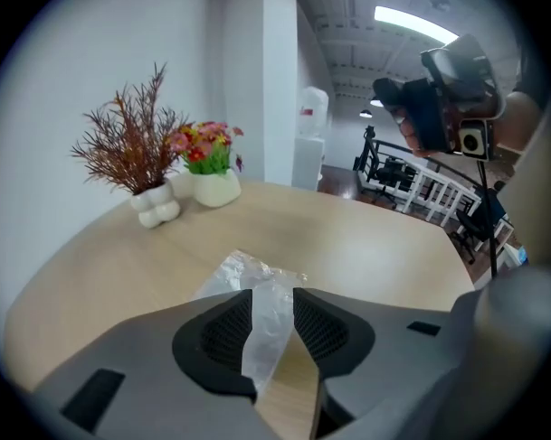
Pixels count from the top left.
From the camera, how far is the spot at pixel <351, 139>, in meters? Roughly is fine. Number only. 3.55
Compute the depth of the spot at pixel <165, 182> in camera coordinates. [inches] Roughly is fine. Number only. 9
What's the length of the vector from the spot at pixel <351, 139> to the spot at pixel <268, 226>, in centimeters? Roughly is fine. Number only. 473
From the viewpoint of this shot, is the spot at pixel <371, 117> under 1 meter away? No
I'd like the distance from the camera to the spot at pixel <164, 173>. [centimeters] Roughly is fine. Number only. 23
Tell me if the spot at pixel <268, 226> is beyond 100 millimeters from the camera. Yes
